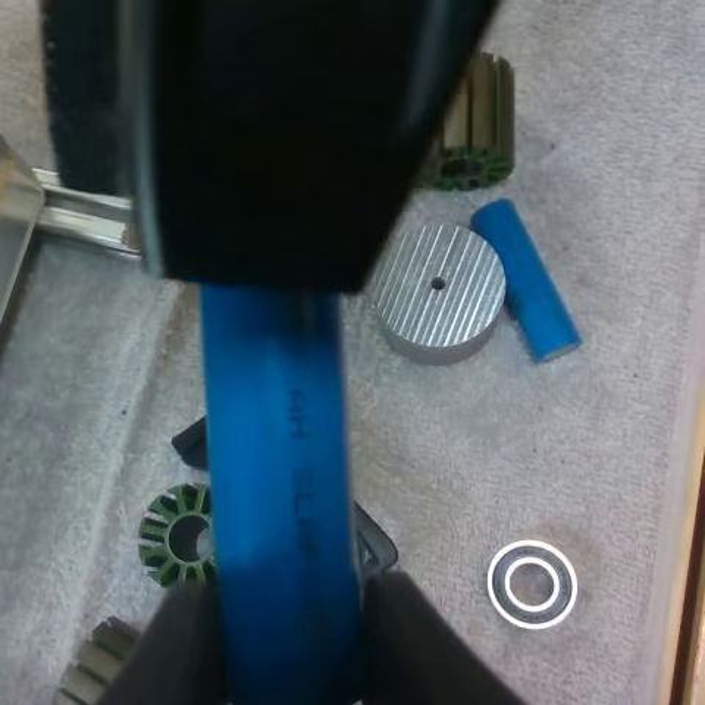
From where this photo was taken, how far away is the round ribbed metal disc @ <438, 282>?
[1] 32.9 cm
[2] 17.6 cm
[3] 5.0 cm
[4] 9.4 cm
[1]
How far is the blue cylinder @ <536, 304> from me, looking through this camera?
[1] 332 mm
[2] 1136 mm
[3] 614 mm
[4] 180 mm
[1]
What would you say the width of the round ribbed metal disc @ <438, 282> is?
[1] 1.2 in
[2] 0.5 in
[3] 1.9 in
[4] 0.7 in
[3]
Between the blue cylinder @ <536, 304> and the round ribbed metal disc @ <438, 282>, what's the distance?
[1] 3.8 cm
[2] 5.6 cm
[1]
